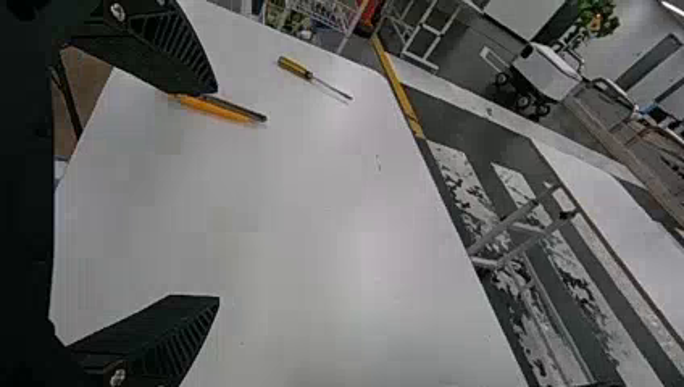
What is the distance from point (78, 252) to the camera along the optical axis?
12.96 inches

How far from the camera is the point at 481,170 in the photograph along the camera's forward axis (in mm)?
2722

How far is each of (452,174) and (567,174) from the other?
118.5cm

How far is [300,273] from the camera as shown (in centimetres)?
43.5

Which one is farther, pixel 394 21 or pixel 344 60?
pixel 394 21

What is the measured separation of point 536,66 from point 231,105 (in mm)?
4657

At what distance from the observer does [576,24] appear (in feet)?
19.93

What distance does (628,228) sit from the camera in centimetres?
118.8

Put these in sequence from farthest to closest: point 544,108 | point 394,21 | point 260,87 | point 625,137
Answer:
point 625,137, point 544,108, point 394,21, point 260,87

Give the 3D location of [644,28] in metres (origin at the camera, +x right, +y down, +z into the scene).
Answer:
(5.475, -3.025, 6.423)

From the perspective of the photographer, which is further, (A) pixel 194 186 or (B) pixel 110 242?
(A) pixel 194 186

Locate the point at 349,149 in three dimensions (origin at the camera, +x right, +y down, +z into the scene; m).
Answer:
(0.003, -0.082, 0.673)

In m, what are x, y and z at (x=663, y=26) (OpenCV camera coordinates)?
(5.747, -3.010, 6.345)

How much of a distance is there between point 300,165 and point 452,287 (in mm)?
311

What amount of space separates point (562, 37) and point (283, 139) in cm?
751.5

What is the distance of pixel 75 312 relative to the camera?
0.30 meters

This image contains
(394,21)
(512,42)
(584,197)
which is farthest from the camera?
(512,42)

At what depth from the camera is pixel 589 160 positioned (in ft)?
15.06

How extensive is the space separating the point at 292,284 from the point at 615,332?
2.54 meters

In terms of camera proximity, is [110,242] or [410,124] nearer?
[110,242]

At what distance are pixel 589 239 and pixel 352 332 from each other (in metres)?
3.19

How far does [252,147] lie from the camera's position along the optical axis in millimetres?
543

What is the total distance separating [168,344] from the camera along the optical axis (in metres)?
0.14
